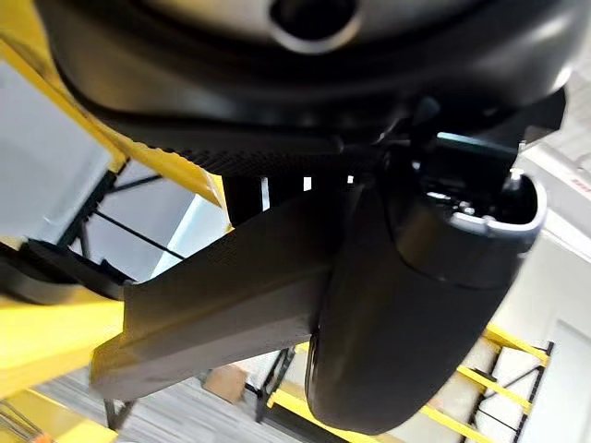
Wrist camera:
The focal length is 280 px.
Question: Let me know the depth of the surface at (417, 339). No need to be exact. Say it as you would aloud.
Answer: Seven centimetres.

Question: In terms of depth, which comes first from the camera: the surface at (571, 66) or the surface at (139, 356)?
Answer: The surface at (571, 66).

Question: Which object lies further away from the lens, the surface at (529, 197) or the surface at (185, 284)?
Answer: The surface at (185, 284).

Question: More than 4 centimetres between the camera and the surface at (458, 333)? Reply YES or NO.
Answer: YES.

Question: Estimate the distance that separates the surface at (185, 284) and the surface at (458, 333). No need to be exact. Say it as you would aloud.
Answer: Ten centimetres.

